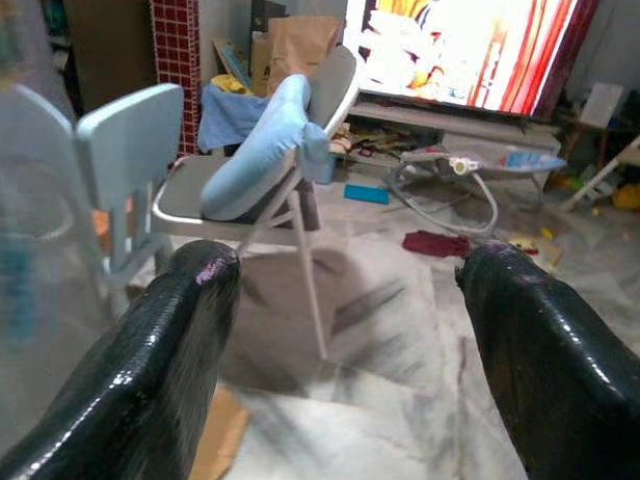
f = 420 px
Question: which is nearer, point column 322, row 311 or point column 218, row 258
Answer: point column 218, row 258

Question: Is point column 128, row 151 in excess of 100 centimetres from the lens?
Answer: no

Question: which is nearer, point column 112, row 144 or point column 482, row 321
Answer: point column 482, row 321

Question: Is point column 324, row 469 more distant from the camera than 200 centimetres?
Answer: no

